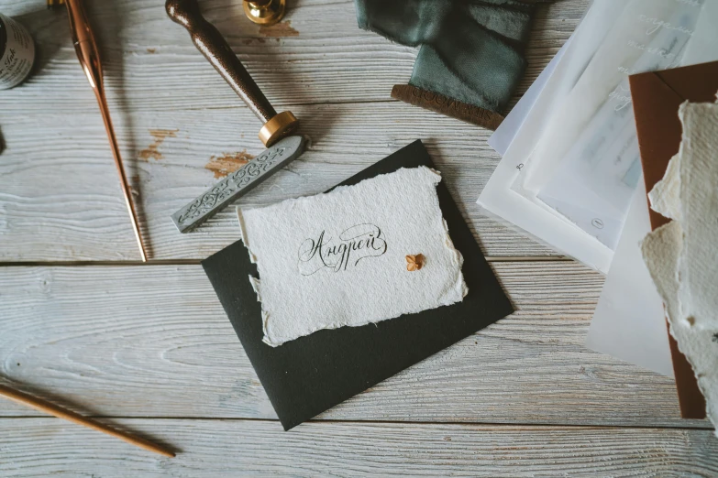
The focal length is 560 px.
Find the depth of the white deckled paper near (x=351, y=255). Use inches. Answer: I'd estimate 13.2 inches.
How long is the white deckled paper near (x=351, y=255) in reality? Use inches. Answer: It's about 4.8 inches long.
